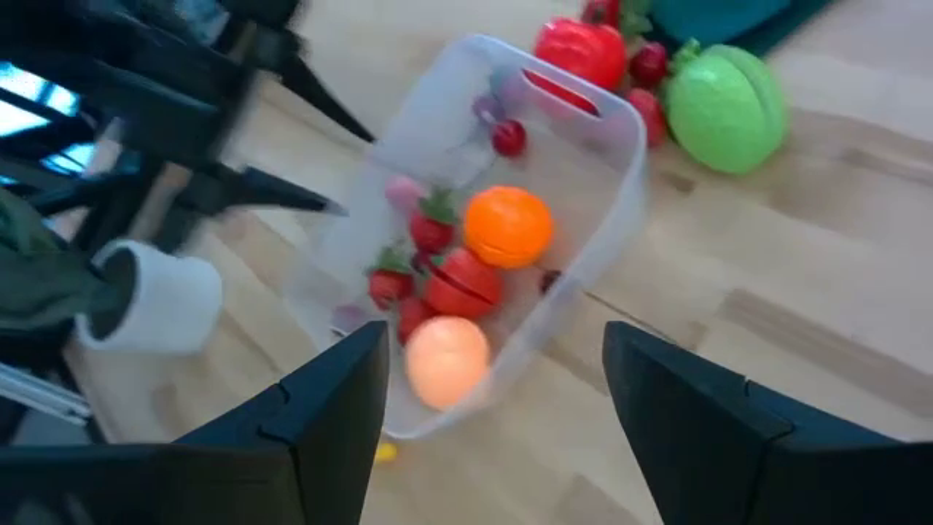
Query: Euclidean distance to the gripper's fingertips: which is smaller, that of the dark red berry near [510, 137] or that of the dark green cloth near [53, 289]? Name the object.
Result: The dark red berry.
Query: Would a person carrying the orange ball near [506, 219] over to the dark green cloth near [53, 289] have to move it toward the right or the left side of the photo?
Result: Left.
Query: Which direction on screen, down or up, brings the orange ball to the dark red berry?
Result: Up.
